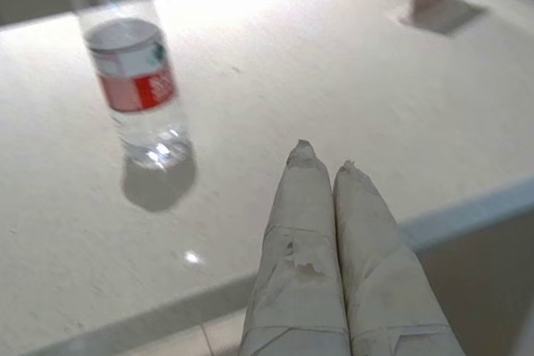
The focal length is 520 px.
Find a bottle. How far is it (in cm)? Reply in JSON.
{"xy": [112, 3], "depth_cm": 39.4}
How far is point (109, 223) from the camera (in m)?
0.437
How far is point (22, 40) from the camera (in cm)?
71.4
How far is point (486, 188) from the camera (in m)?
0.440
